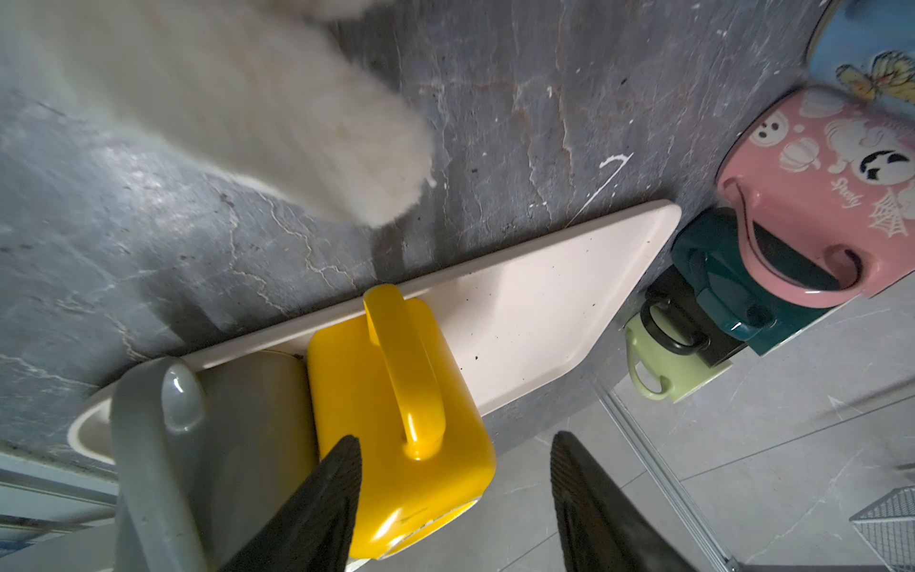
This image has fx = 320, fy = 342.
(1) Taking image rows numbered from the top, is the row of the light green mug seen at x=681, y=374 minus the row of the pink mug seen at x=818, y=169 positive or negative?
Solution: Positive.
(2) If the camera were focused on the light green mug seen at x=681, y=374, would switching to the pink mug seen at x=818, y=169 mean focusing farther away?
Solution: No.
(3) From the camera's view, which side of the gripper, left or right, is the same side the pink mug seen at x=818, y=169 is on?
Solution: Right.
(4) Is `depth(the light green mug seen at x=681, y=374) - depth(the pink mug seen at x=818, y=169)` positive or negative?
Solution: Positive.
